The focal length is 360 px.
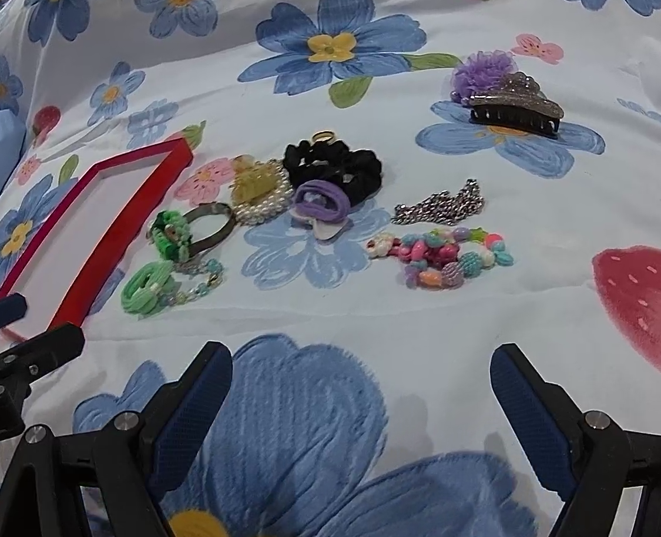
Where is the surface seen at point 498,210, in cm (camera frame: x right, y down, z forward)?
(11.9, -4.0, 23.5)

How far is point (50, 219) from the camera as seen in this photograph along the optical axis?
39.7cm

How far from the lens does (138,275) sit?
26.5 cm

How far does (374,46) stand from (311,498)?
1.799 feet

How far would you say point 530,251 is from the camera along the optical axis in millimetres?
206

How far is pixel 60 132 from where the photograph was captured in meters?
0.568

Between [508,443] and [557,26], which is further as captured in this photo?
[557,26]

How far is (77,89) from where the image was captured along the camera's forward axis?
55.5cm

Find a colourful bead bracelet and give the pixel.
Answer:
[440, 255]

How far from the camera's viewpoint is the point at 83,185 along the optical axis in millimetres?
447

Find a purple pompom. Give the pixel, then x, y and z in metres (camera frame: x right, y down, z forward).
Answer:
(481, 71), at (0.160, -0.211, 0.322)

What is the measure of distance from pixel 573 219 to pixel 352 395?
0.191 meters

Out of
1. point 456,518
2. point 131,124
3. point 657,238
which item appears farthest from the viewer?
point 131,124

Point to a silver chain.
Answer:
[438, 201]

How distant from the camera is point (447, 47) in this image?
0.427 metres

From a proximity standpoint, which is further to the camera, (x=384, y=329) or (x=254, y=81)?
(x=254, y=81)

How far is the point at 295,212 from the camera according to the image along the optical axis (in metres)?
0.278

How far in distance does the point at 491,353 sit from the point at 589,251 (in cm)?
10.3

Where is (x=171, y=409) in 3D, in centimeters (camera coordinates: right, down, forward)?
(-4.1, 3.6, 8.0)

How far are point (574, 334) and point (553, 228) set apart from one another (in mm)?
83
